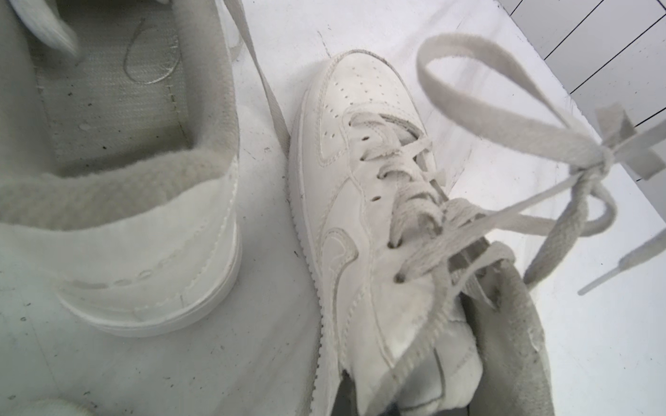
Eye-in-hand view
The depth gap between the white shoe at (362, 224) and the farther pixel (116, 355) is 4 centimetres.
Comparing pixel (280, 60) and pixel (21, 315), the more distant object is pixel (280, 60).
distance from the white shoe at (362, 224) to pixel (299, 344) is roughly 9 centimetres
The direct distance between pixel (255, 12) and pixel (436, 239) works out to 24 centimetres.
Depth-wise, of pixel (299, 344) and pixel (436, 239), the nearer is pixel (436, 239).
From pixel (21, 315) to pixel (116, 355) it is 4 centimetres.
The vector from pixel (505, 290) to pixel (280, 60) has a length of 21 centimetres.
